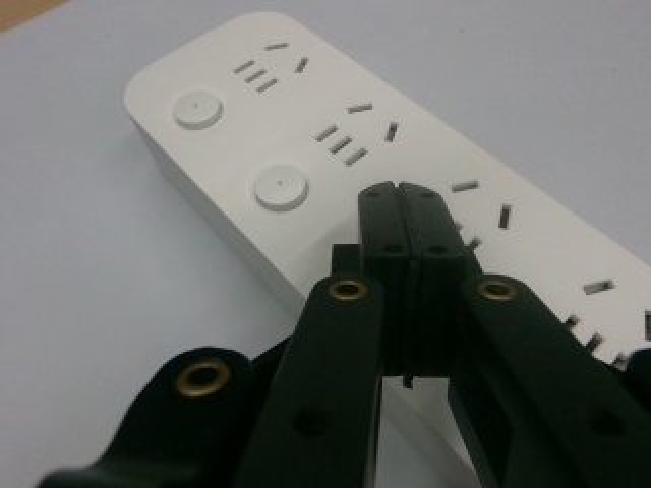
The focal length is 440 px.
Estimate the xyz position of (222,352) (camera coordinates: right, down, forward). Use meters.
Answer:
(-0.015, 0.016, 0.067)

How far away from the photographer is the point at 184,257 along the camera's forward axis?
154 millimetres

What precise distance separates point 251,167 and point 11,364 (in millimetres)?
94

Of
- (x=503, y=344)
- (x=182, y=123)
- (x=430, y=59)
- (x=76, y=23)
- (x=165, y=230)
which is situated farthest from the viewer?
(x=76, y=23)

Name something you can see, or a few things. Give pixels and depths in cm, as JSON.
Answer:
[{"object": "white power strip", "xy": [462, 192], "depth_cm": 12.0}]

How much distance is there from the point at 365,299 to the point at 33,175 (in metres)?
0.163

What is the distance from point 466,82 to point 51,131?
0.176m

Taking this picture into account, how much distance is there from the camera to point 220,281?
5.83 inches

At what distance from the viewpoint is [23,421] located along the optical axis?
132 millimetres

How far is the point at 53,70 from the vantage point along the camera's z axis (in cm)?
21.1

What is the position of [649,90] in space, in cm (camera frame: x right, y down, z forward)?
(13.9, -6.6, 17.5)

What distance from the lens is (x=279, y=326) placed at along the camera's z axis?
0.452 ft

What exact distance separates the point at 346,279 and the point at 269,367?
2.0 cm

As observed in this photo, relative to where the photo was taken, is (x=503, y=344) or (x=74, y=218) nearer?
(x=503, y=344)

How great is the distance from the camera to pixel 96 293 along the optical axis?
15.1 centimetres

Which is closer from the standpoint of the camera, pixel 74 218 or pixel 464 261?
pixel 464 261

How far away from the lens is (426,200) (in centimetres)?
10.0

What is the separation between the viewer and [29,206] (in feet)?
0.563
